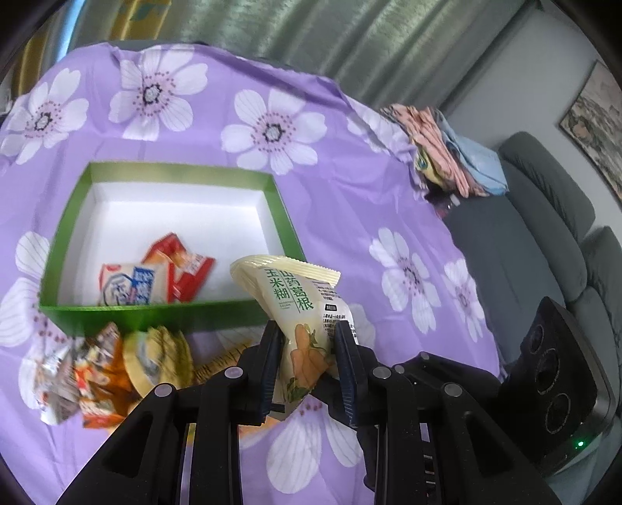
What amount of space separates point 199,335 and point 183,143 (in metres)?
0.403

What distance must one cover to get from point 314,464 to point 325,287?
198 mm

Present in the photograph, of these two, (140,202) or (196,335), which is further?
(140,202)

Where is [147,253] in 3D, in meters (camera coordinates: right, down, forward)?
(-0.184, -0.014, 0.230)

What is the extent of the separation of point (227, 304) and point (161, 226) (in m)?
0.174

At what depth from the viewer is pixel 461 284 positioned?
24.72 inches

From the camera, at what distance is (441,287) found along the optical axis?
54.0 centimetres

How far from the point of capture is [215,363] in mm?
190

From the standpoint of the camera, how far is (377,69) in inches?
30.45

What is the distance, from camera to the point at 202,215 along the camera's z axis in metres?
0.314

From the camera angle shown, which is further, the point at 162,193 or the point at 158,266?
the point at 162,193

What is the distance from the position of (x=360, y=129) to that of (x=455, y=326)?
538mm

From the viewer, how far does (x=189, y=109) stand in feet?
1.238

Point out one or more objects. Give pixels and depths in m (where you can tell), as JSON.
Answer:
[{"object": "cream snack packet", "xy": [299, 303], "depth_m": 0.116}, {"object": "red packet", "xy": [182, 267], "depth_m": 0.237}, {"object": "purple flowered cloth", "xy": [388, 194], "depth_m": 0.631}, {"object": "grey sofa", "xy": [544, 232]}, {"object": "blue-white packet", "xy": [130, 285], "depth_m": 0.193}, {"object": "green box", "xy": [163, 315], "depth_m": 0.166}]

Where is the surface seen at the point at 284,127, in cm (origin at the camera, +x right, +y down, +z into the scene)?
(-5.6, -31.8, 48.4)

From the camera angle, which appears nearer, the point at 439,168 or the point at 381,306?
the point at 381,306

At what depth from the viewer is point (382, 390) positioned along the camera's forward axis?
6.8 cm

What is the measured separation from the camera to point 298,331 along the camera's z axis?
107 millimetres
